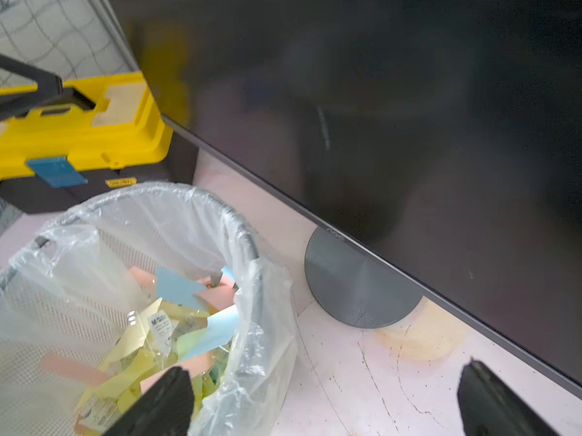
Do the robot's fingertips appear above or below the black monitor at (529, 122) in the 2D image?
Below.
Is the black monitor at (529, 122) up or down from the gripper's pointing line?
Up.
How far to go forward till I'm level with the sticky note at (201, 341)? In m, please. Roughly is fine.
0.17 meters.
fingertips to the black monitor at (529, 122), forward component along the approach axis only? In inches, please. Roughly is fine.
4 inches.
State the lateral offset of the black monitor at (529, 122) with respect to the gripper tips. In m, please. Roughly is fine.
0.10 meters right.
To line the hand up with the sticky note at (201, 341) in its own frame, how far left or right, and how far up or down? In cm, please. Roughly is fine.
12 centimeters left, 18 centimeters down.
